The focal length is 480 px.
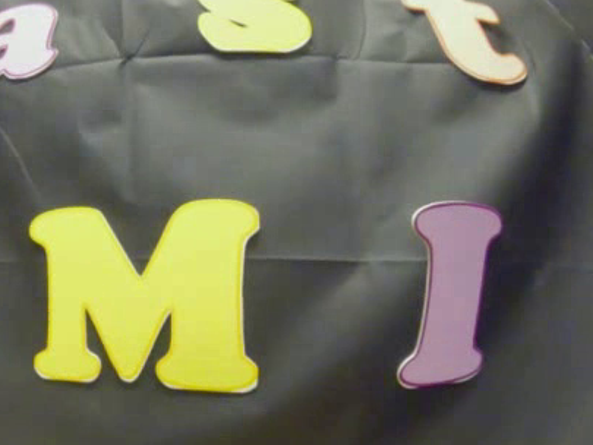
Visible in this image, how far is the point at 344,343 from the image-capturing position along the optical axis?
66.4 cm

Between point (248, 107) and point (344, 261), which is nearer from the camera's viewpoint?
point (344, 261)

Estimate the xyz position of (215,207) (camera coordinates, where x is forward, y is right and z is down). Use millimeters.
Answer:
(702, -120, -25)

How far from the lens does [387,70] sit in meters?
0.86

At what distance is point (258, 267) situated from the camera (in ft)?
2.24

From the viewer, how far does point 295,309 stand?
0.67m

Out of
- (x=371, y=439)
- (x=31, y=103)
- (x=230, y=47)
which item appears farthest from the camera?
(x=230, y=47)

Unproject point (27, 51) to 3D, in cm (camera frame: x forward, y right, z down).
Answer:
(77.1, -46.4, -41.9)

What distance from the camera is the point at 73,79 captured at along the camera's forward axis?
0.76 metres

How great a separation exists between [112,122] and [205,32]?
0.29 metres

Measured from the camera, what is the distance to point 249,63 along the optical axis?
0.82 meters

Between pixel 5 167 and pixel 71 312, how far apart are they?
319 mm

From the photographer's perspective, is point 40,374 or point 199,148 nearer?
point 40,374

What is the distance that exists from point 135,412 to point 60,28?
2.743 ft

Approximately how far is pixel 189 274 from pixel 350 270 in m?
0.24

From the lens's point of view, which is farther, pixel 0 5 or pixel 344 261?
pixel 0 5

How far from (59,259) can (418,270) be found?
1.819 ft

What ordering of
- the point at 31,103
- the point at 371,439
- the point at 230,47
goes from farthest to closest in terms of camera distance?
the point at 230,47
the point at 31,103
the point at 371,439

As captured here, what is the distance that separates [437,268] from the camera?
71.2cm

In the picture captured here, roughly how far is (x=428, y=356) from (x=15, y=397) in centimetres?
65.2

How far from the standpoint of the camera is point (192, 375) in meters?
0.62

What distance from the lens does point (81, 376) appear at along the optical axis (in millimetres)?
601

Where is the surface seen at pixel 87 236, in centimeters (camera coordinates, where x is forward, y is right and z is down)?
(66.5, -31.6, 1.8)
